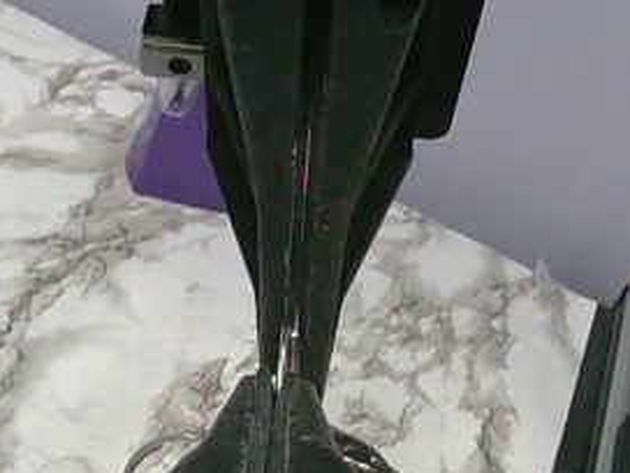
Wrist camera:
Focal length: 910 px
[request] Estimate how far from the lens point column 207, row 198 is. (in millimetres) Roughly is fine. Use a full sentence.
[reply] From the viewpoint of this photo, point column 207, row 198 is 674 millimeters away.
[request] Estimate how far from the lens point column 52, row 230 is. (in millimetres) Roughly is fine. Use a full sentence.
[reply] From the viewpoint of this photo, point column 52, row 230 is 595 millimeters away.
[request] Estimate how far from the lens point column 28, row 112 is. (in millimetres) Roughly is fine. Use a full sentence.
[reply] From the viewpoint of this photo, point column 28, row 112 is 713 millimeters away.
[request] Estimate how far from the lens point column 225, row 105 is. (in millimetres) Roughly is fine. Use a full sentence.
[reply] From the viewpoint of this photo, point column 225, row 105 is 202 millimeters away.
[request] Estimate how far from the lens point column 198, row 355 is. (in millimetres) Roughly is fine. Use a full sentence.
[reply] From the viewpoint of this photo, point column 198, row 355 is 541 millimeters away.
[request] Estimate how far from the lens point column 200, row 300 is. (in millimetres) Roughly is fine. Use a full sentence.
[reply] From the viewpoint of this photo, point column 200, row 300 is 586 millimeters away.
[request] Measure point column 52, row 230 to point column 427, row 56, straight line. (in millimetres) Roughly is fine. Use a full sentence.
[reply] The distance of point column 52, row 230 from point column 427, row 56 is about 440 millimeters.
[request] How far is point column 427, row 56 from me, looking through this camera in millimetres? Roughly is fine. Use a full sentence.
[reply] The z-distance from the camera to point column 427, row 56 is 204 millimeters.
